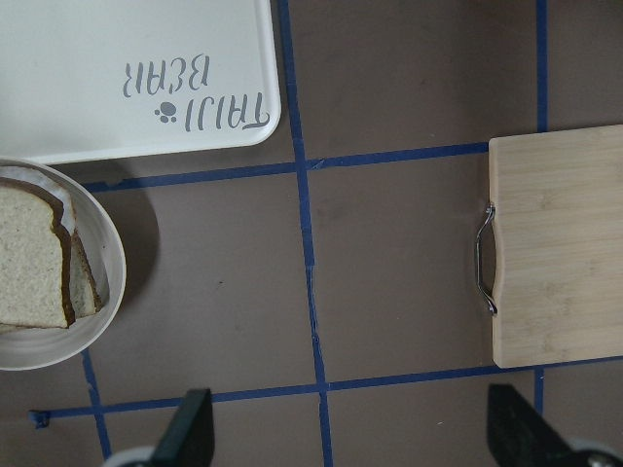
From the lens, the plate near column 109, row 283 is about 45.1 cm away.
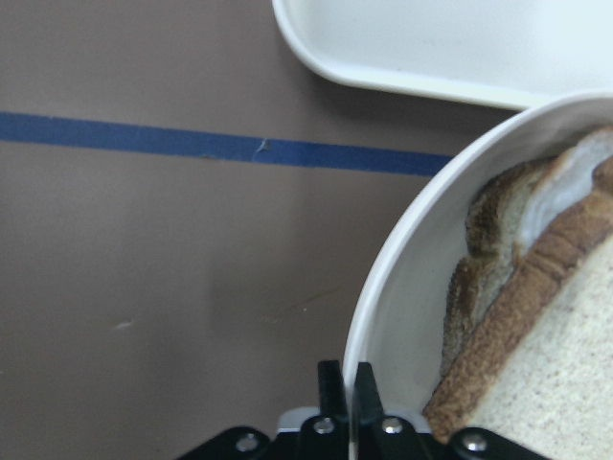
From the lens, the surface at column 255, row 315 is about 19.4 cm away.
